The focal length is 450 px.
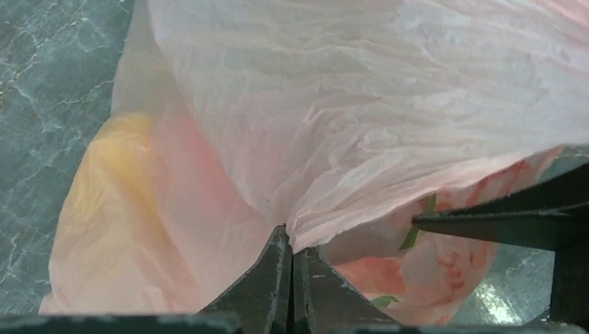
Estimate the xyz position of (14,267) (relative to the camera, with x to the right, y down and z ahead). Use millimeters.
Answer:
(-197, 71, 311)

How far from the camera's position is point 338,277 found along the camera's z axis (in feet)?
0.322

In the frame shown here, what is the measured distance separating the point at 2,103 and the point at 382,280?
289 mm

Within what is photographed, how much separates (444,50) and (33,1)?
0.981ft

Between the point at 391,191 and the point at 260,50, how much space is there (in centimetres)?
8.4

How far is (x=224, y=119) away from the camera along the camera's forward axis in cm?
18.7

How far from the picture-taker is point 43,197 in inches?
12.36

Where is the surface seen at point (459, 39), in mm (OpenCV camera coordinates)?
(62, -48, 166)

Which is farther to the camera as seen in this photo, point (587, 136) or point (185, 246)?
point (185, 246)

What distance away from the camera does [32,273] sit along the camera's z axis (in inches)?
12.23

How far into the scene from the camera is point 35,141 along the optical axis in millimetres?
316

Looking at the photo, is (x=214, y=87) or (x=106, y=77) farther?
(x=106, y=77)

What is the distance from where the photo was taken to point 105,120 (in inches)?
12.50

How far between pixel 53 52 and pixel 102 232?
14.0 centimetres

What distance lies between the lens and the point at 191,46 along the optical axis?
7.84 inches

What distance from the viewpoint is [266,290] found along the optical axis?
90mm

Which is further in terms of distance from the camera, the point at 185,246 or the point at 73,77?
the point at 73,77

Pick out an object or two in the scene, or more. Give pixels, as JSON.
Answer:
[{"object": "bag", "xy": [391, 65]}]
